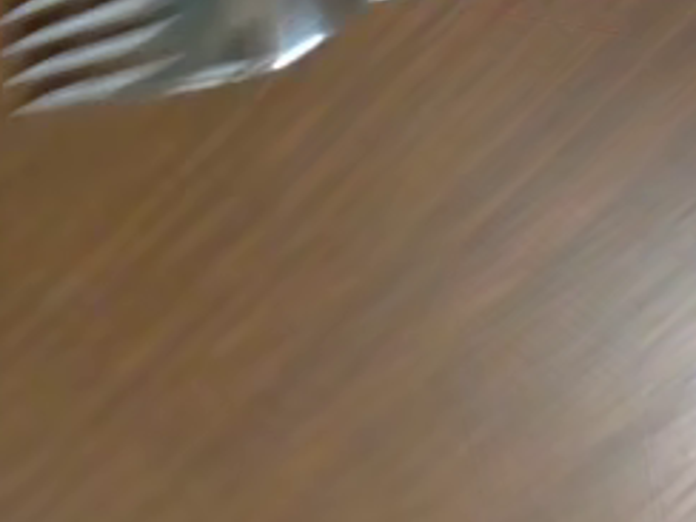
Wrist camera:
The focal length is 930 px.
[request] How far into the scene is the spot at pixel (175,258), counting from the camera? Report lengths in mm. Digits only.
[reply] 188
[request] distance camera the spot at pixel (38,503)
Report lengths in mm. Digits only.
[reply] 189
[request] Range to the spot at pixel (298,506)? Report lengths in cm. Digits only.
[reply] 19.8
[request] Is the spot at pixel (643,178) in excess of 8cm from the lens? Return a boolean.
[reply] true
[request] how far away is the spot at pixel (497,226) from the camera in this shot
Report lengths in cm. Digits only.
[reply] 19.8
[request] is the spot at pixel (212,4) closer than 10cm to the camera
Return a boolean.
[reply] false
